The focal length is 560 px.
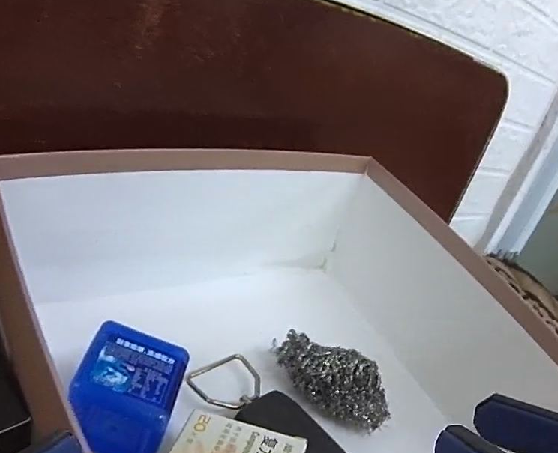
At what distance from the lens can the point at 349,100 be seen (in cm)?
46.3

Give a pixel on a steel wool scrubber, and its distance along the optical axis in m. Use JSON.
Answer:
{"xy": [333, 380], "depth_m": 0.357}

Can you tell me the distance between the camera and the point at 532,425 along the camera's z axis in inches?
6.71

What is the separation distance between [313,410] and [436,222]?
0.549 feet

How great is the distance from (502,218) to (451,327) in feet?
1.57

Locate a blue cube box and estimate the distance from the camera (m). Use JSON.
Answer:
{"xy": [127, 391], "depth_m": 0.266}

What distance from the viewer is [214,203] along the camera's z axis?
0.40m

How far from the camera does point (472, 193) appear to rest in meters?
0.75

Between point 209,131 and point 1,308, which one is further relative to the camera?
point 209,131

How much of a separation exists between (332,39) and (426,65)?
11.4cm

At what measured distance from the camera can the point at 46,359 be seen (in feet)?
0.61

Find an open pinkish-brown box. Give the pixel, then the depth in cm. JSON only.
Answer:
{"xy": [414, 278], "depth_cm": 43.2}

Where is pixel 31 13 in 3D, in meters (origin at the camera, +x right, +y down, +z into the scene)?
(-0.142, -0.129, 0.288)

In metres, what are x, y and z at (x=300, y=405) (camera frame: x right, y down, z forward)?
(0.015, 0.120, 0.362)

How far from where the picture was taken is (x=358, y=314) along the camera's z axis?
48.0 cm

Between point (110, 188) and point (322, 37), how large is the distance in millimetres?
197

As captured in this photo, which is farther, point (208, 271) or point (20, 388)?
point (208, 271)

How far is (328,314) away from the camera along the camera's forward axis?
0.47 metres

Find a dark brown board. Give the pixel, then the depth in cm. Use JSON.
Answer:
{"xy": [89, 55], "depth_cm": 32.4}

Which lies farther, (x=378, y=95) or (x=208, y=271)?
(x=378, y=95)

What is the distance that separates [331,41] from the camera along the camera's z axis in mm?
417
